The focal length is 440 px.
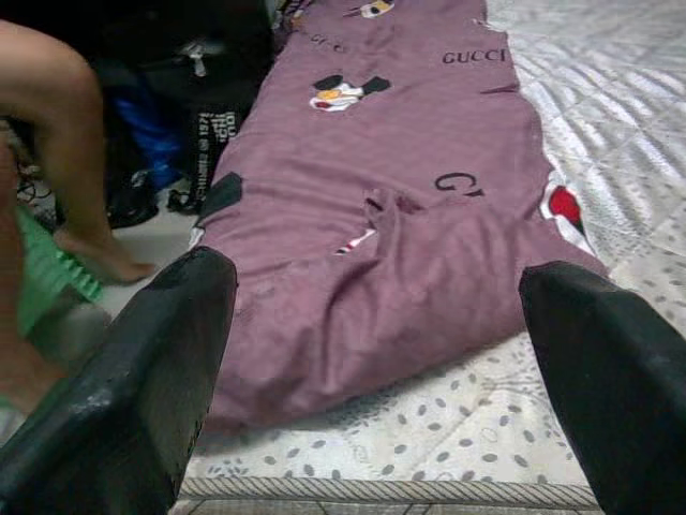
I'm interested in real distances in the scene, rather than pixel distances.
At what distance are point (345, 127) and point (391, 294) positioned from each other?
0.379 m

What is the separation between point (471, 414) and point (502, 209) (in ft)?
0.652

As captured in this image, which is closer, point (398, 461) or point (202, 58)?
point (398, 461)

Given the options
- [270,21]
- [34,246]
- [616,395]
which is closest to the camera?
[616,395]

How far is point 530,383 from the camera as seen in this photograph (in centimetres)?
30.3

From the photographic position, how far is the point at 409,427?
0.960ft

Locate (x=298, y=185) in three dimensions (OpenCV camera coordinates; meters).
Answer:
(-0.050, -0.076, 0.507)

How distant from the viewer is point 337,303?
30.0cm

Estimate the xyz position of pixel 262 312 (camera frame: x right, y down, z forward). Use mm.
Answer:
(-52, 40, 288)

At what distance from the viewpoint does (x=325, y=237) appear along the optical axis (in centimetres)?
43.3

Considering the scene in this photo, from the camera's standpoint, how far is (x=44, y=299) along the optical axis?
0.923 meters

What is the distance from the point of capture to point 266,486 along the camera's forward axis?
0.276 m

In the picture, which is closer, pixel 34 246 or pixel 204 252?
pixel 204 252

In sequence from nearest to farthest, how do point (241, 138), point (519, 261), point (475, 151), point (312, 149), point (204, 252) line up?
point (204, 252), point (519, 261), point (475, 151), point (312, 149), point (241, 138)

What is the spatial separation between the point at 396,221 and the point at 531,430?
0.179m

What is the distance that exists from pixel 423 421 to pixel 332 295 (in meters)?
0.104

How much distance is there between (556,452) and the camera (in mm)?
267

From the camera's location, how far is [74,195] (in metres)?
0.872

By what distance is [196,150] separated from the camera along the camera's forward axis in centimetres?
114.2

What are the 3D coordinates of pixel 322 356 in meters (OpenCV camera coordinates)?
(-0.012, 0.067, 0.280)

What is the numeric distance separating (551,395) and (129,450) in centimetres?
7.9

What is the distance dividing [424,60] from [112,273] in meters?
0.842

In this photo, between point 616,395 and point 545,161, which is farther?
point 545,161
